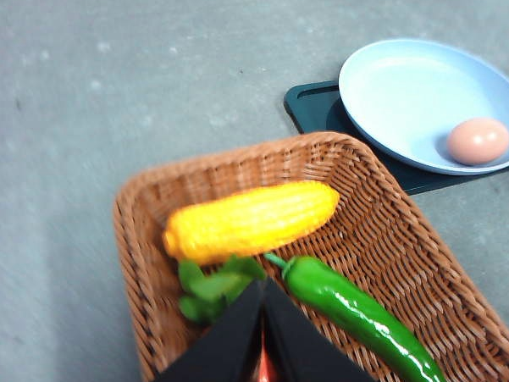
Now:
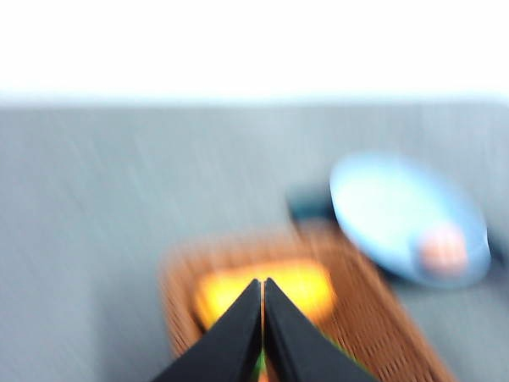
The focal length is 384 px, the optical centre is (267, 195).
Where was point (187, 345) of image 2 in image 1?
[152, 295]
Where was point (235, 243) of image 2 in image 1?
[211, 155]
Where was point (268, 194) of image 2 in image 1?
[259, 86]
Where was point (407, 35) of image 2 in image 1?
out of view
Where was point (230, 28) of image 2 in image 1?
out of view
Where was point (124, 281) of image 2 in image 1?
[89, 211]
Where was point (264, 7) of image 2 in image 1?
out of view
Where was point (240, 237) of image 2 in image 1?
[226, 144]
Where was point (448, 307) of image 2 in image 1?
[483, 206]
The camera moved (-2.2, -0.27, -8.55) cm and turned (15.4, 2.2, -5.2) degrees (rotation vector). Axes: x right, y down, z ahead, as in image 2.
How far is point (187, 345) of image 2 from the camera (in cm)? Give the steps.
Match in image 1: (152, 295)
Lens distortion: small
Corrected for the turn = (152, 295) rotated by (-15.4, -2.2, 5.2) degrees = (107, 405)
Parallax in x = 107 − 187 = -80 px
Pixels from centre = 107 − 267 = -160 px
Depth = (focal length × move right − pixels from centre × move ahead) ÷ parallax = (384 × (-2.2) − (-160) × (-8.55)) ÷ (-80) = (-844.8 − 1368) ÷ (-80) = -2212.8 ÷ (-80) = 27.7 cm
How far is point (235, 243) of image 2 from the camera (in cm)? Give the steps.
Match in image 1: (211, 155)
Lens distortion: small
Corrected for the turn = (211, 155) rotated by (-15.4, -2.2, 5.2) degrees = (195, 253)
Parallax in x = 195 − 235 = -40 px
Pixels from centre = 195 − 267 = -72 px
Depth = (focal length × move right − pixels from centre × move ahead) ÷ parallax = (384 × (-2.2) − (-72) × (-8.55)) ÷ (-40) = (-844.8 − 615.6) ÷ (-40) = -1460.4 ÷ (-40) = 36.5 cm
